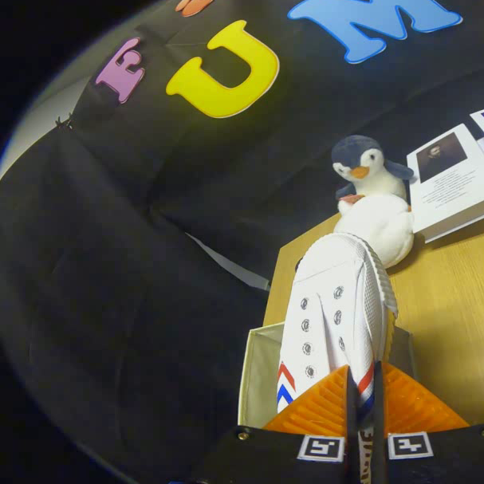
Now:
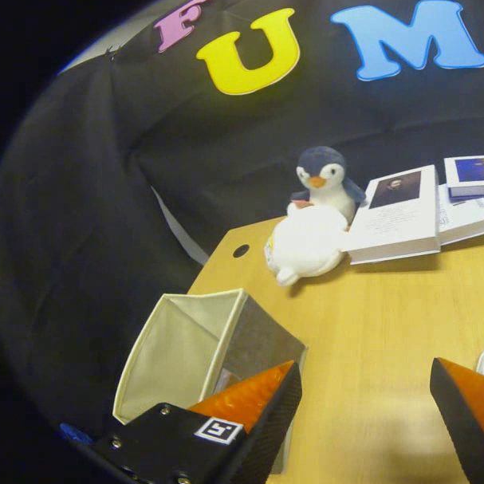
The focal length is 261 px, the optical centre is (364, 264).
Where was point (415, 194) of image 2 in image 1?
[460, 155]
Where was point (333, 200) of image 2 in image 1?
[382, 185]
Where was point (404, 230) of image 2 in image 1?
[470, 192]
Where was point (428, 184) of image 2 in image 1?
[469, 143]
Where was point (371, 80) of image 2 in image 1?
[363, 61]
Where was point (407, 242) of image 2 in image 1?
[480, 203]
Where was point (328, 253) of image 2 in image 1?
[400, 239]
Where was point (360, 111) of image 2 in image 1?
[364, 94]
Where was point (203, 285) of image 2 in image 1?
[276, 310]
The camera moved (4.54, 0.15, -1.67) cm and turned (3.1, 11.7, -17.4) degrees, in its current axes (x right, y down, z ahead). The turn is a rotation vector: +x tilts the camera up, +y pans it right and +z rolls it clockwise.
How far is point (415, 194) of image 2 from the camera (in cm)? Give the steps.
Same point in image 1: (460, 155)
Lens distortion: too large to triangulate
Estimated depth ≈ 48.0 cm
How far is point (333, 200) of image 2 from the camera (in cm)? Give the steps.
Same point in image 1: (382, 185)
Lens distortion: too large to triangulate
Estimated depth ≈ 51.9 cm
